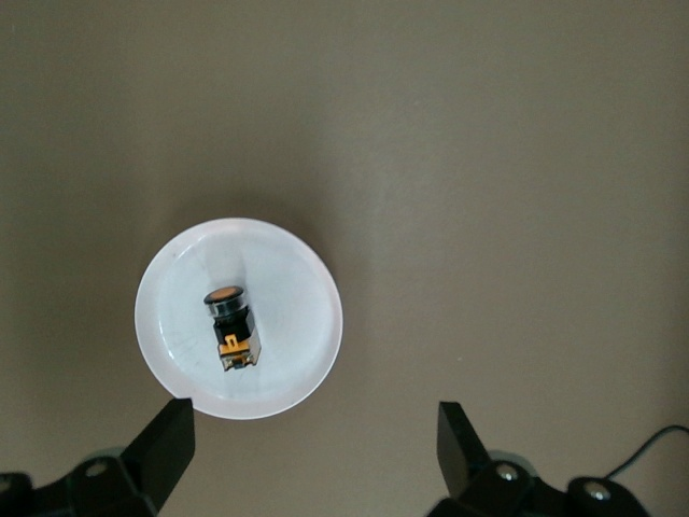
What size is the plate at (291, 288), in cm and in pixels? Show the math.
Real size ≈ 18.6 cm
Opposite edges: (135, 319), (341, 319)
Apparent size = 341 - 135 = 206 px
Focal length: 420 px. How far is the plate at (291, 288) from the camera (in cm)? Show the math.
Depth = focal length · real size / apparent size = 420 · 18.6 / 206 = 37.9 cm
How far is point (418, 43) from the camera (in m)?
0.359
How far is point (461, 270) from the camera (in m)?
0.388
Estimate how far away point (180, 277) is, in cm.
37.9
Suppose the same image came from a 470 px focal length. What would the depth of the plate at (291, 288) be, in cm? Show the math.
Depth = focal length · real size / apparent size = 470 · 18.6 / 206 = 42.4 cm
